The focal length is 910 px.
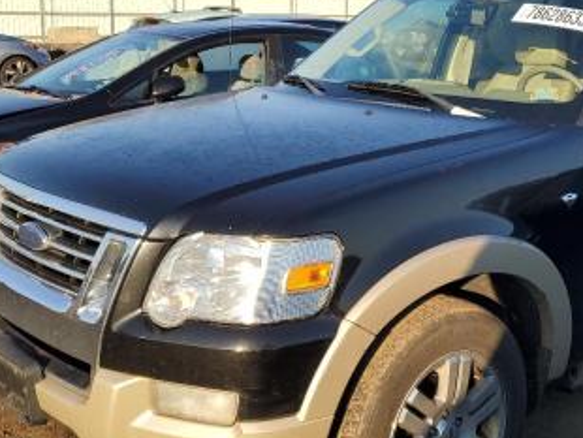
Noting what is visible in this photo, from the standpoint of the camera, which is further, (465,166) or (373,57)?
(373,57)

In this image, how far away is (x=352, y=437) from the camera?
2683 millimetres

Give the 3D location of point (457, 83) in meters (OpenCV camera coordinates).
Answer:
(0.69, -0.56, 3.71)

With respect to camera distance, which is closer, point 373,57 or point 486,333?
point 486,333

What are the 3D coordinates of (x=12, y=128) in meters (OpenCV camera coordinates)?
(-1.83, -0.60, 6.35)

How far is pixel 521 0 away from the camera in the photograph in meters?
3.85

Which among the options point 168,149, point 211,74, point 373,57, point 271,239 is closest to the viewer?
point 271,239

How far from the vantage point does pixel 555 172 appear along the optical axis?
3.11 metres

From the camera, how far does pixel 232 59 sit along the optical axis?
6899 millimetres

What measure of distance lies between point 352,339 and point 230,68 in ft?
15.0

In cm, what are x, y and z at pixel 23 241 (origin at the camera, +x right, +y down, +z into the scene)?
(-85, 7, 306)

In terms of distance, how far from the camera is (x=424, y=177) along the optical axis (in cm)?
281

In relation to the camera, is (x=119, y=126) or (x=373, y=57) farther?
(x=373, y=57)

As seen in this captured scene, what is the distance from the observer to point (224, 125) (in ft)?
11.3

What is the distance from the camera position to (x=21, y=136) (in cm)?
631

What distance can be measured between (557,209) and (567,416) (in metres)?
1.28

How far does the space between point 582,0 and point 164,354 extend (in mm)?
2266

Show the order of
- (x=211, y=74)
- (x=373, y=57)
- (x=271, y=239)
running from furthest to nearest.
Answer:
1. (x=211, y=74)
2. (x=373, y=57)
3. (x=271, y=239)

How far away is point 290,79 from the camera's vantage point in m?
4.24

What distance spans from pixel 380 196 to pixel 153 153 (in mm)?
817

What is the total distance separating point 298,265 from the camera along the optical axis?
252cm

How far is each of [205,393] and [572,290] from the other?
56.6 inches

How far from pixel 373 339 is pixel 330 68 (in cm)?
188
